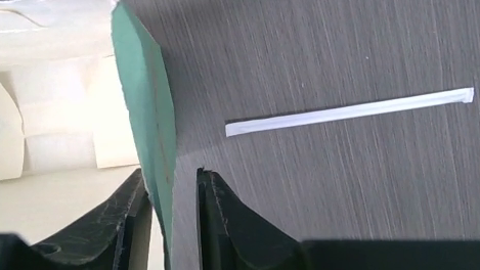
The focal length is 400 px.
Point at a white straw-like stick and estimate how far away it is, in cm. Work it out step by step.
Position in the image: (463, 95)
Edge pixels: (225, 129), (473, 94)
Apparent size = sqrt((473 - 225)^2 + (129 - 94)^2) = 250 px
Actual size ≈ 24.1 cm
Depth = focal length * actual size / apparent size = 400 * 24.1 / 250 = 38.6 cm
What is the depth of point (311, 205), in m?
0.409
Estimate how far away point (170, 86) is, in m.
0.374
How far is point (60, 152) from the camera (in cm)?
38.2
